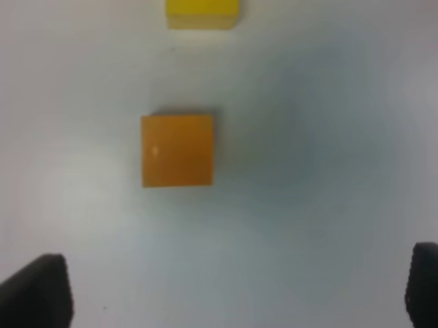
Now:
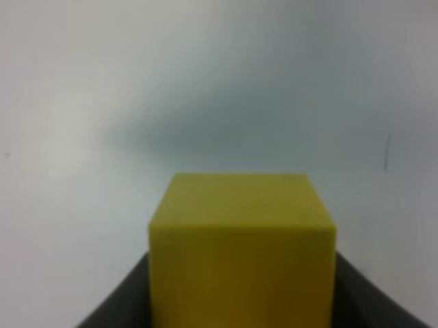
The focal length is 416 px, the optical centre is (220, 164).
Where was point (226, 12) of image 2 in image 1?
out of view
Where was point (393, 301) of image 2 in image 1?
on the gripper
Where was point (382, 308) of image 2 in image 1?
on the gripper
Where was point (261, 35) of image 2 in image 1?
out of view
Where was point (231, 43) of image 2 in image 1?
out of view
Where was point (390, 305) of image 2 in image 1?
on the gripper
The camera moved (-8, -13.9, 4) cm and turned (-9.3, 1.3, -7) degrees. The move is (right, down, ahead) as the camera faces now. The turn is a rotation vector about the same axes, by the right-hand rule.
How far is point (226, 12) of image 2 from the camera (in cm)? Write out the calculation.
In image 1: out of view, so can't triangulate
Depth by eye ≈ 18.3 cm
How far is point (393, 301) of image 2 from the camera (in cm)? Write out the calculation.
In image 1: it moves with the camera, so can't triangulate
Depth by eye ≈ 10.4 cm
